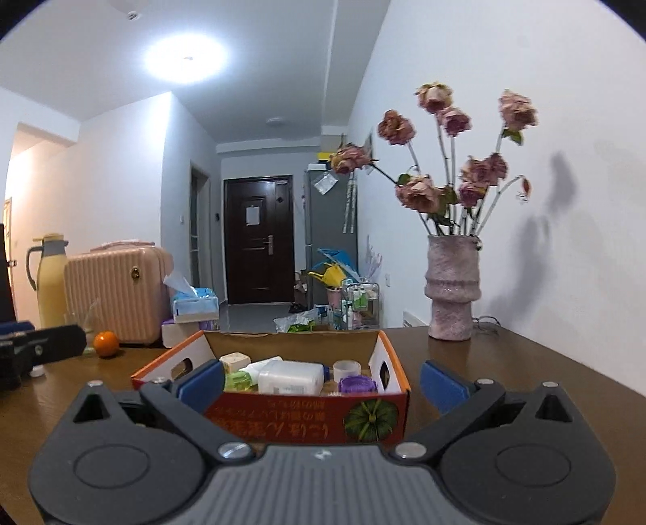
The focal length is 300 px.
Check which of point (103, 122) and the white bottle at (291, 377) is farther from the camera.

point (103, 122)

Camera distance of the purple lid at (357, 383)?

roughly 41.9cm

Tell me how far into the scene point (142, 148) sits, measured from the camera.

roughly 243.9cm

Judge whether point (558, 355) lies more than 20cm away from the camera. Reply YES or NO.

YES

